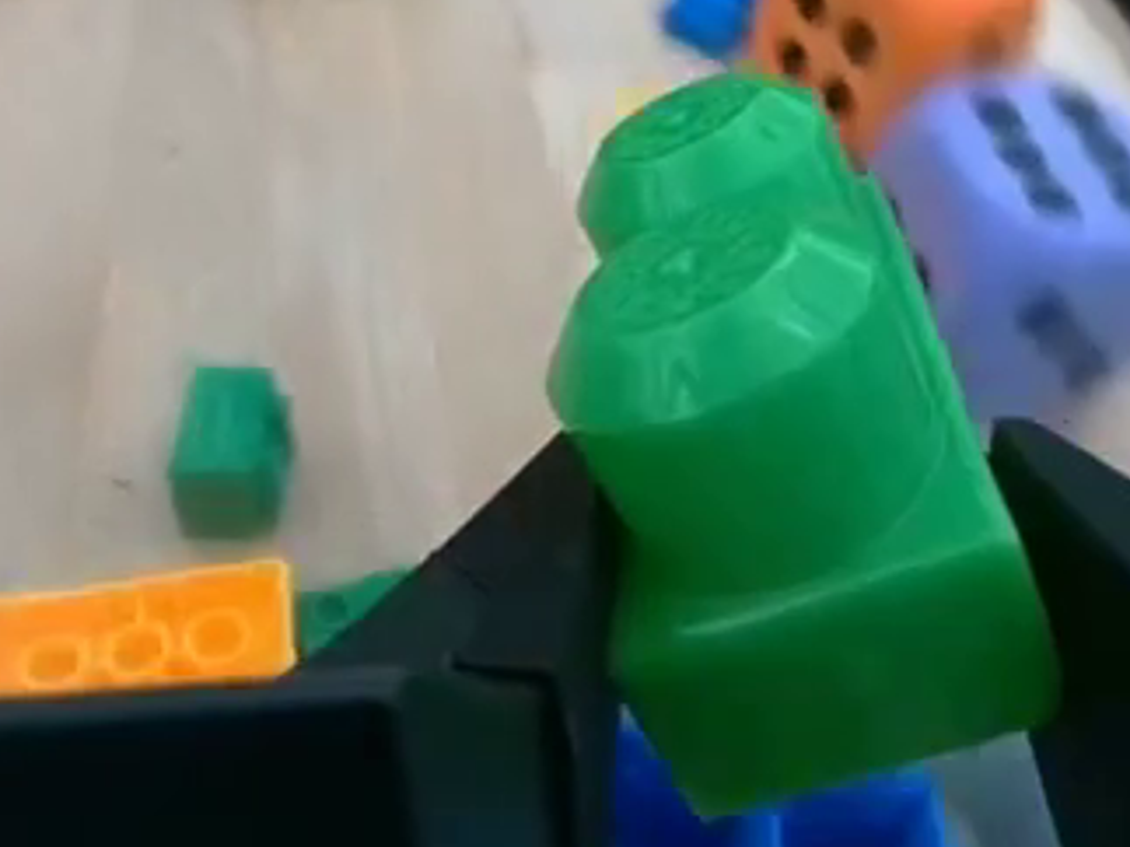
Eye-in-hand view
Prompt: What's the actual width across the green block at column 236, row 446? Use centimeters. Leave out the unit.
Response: 3

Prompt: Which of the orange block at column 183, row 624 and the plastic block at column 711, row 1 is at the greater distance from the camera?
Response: plastic block

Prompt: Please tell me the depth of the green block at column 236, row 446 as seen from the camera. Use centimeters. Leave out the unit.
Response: 27

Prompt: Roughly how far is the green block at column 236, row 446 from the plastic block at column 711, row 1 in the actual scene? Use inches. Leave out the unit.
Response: 10

